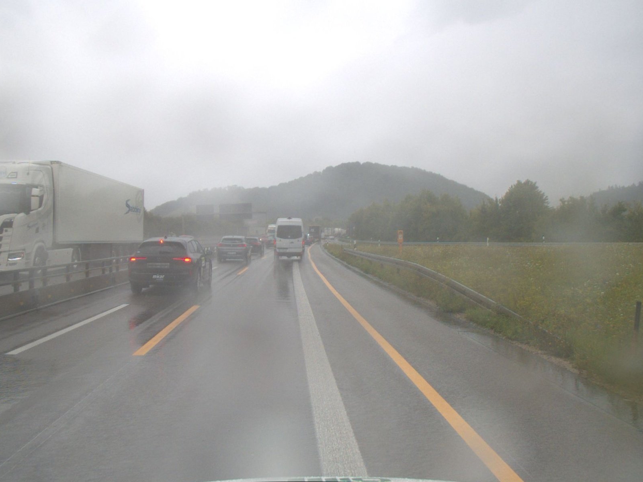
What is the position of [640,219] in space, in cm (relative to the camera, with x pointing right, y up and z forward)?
(2830, 179, 5829)

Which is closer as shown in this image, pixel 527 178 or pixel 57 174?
pixel 57 174

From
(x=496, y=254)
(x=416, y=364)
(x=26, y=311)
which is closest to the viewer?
(x=416, y=364)

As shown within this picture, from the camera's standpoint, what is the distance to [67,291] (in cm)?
1511

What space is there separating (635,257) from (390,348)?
23796 mm

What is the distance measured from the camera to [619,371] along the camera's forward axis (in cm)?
739

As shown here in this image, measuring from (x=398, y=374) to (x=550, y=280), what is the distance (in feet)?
55.1

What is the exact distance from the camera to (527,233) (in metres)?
71.2

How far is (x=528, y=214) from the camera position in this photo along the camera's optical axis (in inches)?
2853

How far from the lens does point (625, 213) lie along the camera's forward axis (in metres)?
61.0

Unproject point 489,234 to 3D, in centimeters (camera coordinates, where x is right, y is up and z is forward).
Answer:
(1962, 74, 7616)

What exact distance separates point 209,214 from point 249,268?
15.2 meters

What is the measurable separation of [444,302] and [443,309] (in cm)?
26

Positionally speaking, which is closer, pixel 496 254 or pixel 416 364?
pixel 416 364

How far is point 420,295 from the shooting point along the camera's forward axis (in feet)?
58.5

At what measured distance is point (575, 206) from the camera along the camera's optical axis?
214 feet

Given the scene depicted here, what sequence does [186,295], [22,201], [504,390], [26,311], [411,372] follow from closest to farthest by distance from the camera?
1. [504,390]
2. [411,372]
3. [26,311]
4. [186,295]
5. [22,201]

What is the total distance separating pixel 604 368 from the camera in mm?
7757

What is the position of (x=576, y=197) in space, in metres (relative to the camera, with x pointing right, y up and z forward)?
(24.90, 4.06, 64.16)

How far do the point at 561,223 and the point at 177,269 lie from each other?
187ft

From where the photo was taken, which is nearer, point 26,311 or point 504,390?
point 504,390

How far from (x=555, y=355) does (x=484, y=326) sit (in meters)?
3.02

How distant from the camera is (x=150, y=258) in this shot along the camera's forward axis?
52.0 feet
